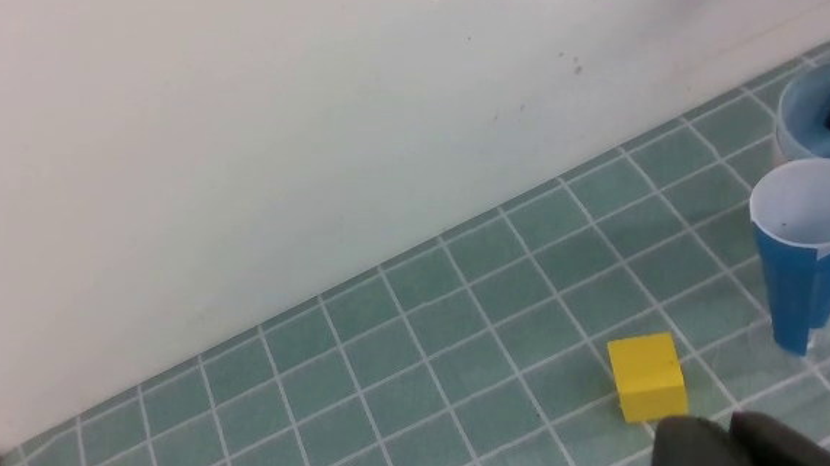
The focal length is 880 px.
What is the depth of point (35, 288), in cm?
56.5
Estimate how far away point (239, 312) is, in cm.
64.8
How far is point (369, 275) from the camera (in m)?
0.66
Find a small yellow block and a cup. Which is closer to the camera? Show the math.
Small yellow block: pixel (647, 369), depth ≈ 50.1 cm
Cup: pixel (798, 199), depth ≈ 45.1 cm
Comparison: 45.1 < 50.1
Answer: cup
